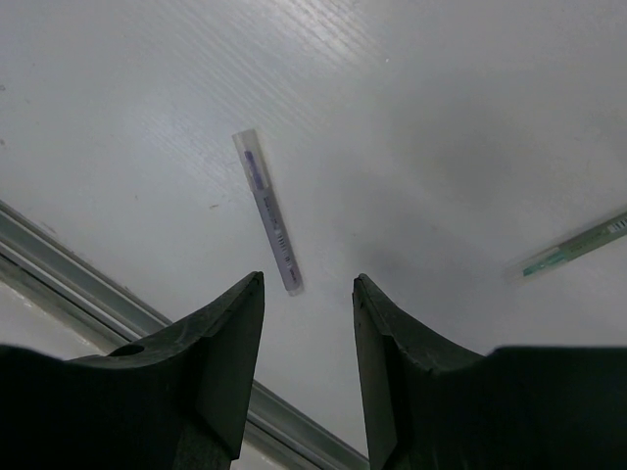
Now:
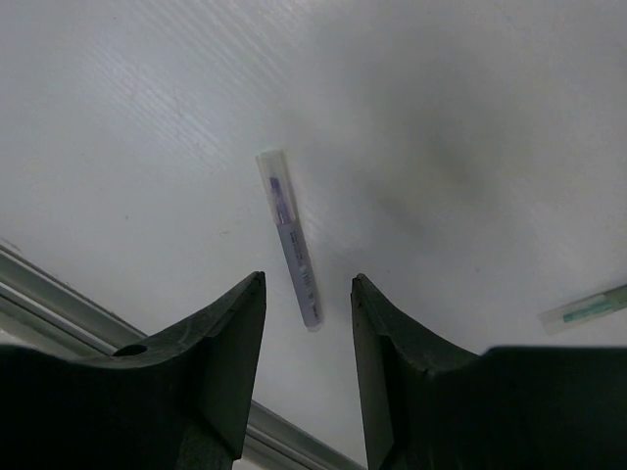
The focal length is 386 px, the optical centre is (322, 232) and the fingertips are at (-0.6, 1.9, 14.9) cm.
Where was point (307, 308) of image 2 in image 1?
[285, 271]
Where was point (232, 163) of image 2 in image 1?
[216, 142]
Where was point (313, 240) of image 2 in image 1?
[286, 205]
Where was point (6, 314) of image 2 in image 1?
[31, 289]
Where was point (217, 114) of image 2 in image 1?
[202, 103]
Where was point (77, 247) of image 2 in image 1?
[94, 224]
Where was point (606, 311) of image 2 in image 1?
[561, 262]
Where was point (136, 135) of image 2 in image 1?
[142, 126]
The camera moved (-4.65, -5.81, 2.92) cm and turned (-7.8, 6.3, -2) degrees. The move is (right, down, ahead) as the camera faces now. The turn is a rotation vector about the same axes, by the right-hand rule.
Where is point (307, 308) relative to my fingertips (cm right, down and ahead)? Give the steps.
Match in image 1: (285, 271)
Lens distortion: small
Without the rotation = (285, 271) rotated by (7.8, -6.3, 2) degrees = (241, 216)
Shift in y = 216 - 308 = -92 px
Pixels from centre = 216 - 232 = -16 px
Depth = (focal length × move down - pixels from centre × move ahead) / shift = (386 × (-5.81) - (-16) × 2.92) / (-92) = (-2242.66 - (-46.72)) / (-92) = -2195.94 / (-92) = 23.9 cm
Right of the camera = (x - centre x) × depth / focal length = (307 - 322) × 23.9 / 386 = -0.9 cm
Down from the camera = (y - centre y) × depth / focal length = (308 - 232) × 23.9 / 386 = 4.7 cm
From the fingertips = (right, down, depth) - fingertips = (-0.9, 4.7, 23.9) - (-0.6, 1.9, 14.9) = (-0.3, 2.8, 9.0) cm
Between the fingers? no
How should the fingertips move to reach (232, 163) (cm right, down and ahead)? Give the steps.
Match in image 1: (216, 142)
Lens distortion: small
Without the rotation = (216, 142) rotated by (7.8, -6.3, 2) degrees = (167, 75)
Shift in y = 75 - 163 = -88 px
Pixels from centre = 75 - 232 = -157 px
Depth = (focal length × move down - pixels from centre × move ahead) / shift = (386 × (-5.81) - (-157) × 2.92) / (-88) = (-2242.66 - (-458.44)) / (-88) = -1784.22 / (-88) = 20.3 cm
Right of the camera = (x - centre x) × depth / focal length = (232 - 322) × 20.3 / 386 = -4.7 cm
Down from the camera = (y - centre y) × depth / focal length = (163 - 232) × 20.3 / 386 = -3.6 cm
From the fingertips = (right, down, depth) - fingertips = (-4.7, -3.6, 20.3) - (-0.6, 1.9, 14.9) = (-4.1, -5.5, 5.4) cm
Between the fingers? no
